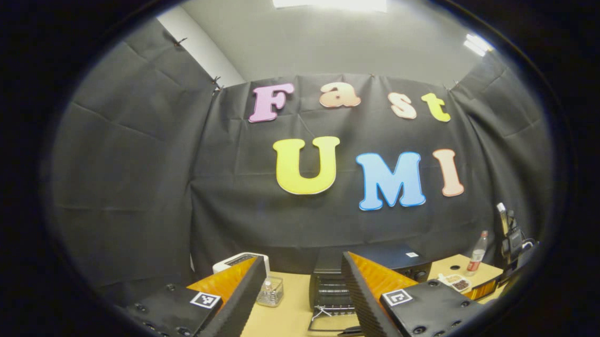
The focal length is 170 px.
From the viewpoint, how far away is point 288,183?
0.840 meters

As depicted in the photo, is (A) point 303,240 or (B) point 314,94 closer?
(A) point 303,240

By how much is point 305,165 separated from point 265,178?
0.223m

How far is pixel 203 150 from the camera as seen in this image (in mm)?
942

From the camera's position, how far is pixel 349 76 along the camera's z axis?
42.95 inches

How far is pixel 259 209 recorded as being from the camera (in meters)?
0.814

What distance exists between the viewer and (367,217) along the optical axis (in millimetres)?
735

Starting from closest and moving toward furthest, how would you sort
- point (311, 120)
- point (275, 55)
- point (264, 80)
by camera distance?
point (311, 120)
point (264, 80)
point (275, 55)

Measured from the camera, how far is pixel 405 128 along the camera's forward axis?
2.830ft

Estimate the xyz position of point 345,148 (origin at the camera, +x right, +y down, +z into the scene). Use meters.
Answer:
(0.241, -0.122, 0.872)

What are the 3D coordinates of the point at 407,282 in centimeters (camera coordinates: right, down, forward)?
(6.9, 8.0, 6.5)

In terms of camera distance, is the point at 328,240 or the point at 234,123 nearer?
the point at 328,240

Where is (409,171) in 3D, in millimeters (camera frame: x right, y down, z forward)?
(584, 7, 769)

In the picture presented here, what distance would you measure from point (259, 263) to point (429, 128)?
3.955 ft

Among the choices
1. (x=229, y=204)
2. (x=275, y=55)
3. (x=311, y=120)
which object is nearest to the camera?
(x=229, y=204)

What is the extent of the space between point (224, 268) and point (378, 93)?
1372 mm

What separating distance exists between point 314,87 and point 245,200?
3.170ft

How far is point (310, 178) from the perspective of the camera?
84.5cm

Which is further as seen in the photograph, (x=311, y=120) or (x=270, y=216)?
(x=311, y=120)

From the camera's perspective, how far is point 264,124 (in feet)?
3.295

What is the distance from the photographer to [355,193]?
2.566ft

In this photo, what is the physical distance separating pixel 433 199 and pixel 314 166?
0.698m

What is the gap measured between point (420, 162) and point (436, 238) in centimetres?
48.8
